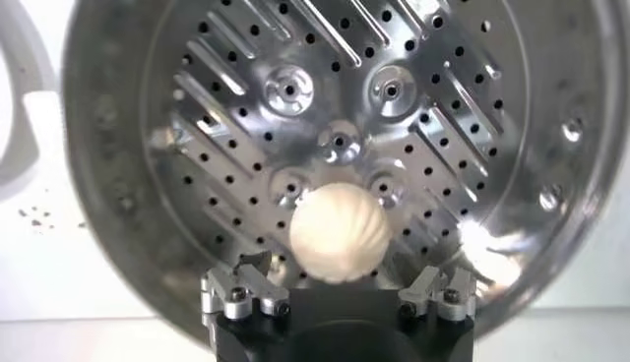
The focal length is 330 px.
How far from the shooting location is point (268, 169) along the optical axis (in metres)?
0.249

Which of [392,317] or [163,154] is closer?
[392,317]

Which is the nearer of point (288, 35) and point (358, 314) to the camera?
point (358, 314)

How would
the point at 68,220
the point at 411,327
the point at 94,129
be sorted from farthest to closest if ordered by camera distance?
the point at 68,220, the point at 94,129, the point at 411,327

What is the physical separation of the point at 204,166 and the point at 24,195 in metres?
0.321

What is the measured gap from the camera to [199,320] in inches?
8.53

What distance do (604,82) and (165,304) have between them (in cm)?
28.4

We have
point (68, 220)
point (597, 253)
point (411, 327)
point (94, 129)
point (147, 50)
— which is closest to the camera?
point (411, 327)

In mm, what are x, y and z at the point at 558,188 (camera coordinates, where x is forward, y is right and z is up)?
(212, 157, -2)

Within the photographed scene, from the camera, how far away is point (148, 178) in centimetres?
23.3

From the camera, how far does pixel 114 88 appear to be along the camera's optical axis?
19.1cm

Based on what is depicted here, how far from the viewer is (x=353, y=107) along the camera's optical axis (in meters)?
0.235

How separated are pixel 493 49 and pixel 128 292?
51.4 centimetres

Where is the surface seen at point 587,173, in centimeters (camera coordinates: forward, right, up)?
(19.3, 16.0, 0.7)

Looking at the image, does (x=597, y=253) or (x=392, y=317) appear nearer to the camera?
(x=392, y=317)

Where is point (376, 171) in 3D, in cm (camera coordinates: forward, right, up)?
(25.1, 4.4, 1.0)

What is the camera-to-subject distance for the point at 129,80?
0.663 feet

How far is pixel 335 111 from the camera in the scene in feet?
0.775

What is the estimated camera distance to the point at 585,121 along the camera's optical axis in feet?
0.628

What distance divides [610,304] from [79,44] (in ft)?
2.351

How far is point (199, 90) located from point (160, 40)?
38 millimetres

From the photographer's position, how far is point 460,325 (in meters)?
0.146

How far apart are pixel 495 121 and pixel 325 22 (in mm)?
143
